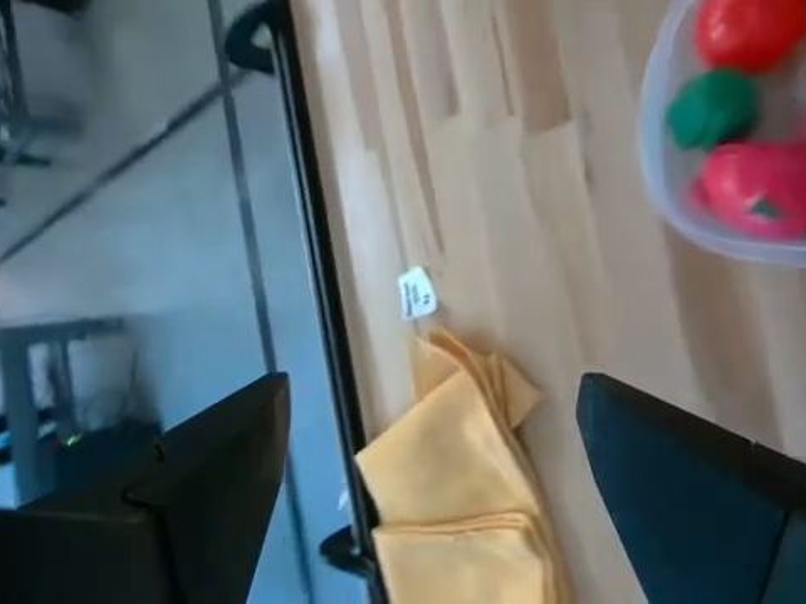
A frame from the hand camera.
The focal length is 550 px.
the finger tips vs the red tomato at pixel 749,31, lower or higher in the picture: lower
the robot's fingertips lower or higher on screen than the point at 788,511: higher
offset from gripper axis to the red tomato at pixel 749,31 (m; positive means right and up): +0.171, +0.095
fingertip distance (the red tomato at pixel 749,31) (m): 0.290
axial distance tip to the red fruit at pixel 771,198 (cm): 18.5
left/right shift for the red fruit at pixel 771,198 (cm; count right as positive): +18.3
